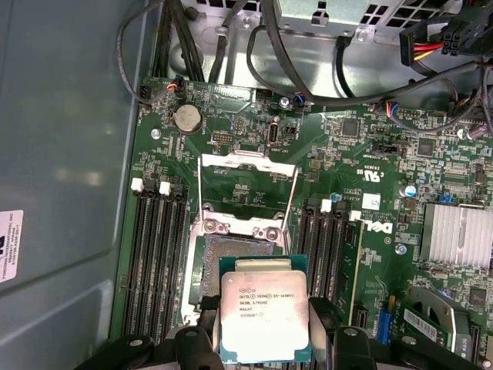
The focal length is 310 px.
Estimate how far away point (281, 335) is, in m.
0.143
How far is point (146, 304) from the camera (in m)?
0.231
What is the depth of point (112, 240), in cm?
22.5
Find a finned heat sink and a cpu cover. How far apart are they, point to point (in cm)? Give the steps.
Finned heat sink: at (458, 235), depth ≈ 21.5 cm
Cpu cover: at (248, 160), depth ≈ 22.8 cm
Offset in the image plane ≈ 15.9 cm
Depth offset = 22.8 − 21.5 = 1.3 cm
Distance = √(offset in the image plane² + depth offset²) = √(15.9² + 1.3²) = 16.0 cm
